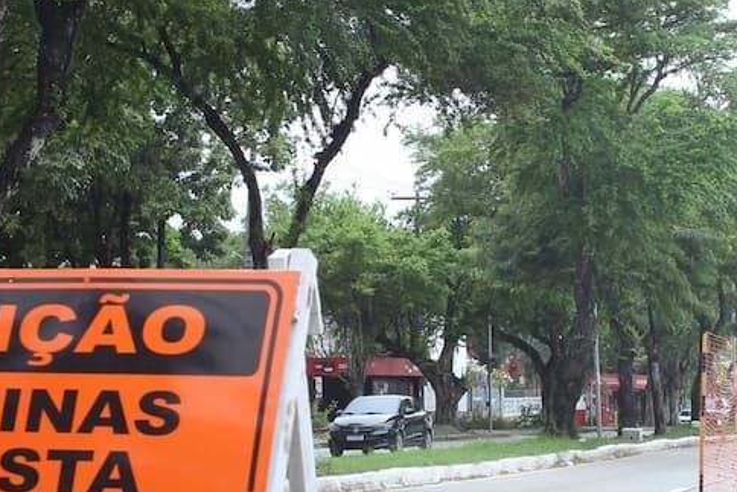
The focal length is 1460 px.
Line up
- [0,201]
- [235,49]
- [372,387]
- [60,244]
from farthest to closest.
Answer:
[372,387], [60,244], [235,49], [0,201]

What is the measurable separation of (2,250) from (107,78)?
44.4ft

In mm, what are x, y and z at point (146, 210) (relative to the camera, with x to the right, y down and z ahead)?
(-5079, -788, 34422)

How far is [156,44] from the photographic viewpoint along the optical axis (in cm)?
2176

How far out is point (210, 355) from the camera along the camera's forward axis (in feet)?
11.9

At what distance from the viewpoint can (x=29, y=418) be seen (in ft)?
12.1

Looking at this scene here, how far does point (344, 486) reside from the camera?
2211 centimetres

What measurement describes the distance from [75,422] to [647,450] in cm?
3852

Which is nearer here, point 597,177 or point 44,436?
point 44,436

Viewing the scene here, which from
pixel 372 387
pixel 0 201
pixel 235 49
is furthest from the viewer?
pixel 372 387

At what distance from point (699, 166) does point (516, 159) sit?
17.5 ft

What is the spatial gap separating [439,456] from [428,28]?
10999mm

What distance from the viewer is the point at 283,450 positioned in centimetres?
341

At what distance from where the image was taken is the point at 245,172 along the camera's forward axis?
23582 mm

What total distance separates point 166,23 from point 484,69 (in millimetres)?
5695

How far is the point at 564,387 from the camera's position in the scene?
135ft

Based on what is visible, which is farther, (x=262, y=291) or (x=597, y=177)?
(x=597, y=177)

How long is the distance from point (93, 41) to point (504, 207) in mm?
22718

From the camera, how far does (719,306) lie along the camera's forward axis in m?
54.8

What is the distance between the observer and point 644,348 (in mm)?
58534

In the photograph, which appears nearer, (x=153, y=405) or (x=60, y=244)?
(x=153, y=405)

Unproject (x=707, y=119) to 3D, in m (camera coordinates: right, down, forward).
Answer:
(8.36, -3.14, 35.69)

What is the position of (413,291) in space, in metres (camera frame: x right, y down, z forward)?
(1.66, 1.69, 53.95)
